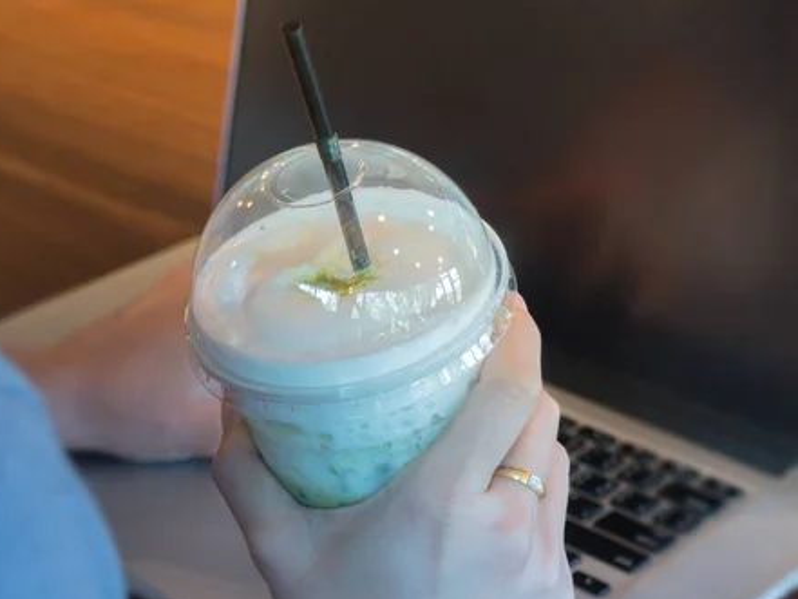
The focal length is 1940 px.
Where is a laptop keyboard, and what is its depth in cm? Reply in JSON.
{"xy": [630, 503], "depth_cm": 72.5}
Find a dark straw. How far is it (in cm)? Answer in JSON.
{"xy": [326, 145], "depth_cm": 59.3}
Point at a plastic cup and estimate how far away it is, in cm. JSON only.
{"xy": [342, 323], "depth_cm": 57.2}
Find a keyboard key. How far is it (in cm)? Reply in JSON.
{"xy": [603, 549], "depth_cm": 70.4}
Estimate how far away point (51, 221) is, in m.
1.017
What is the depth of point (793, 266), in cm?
73.7
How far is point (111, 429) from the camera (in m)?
0.774
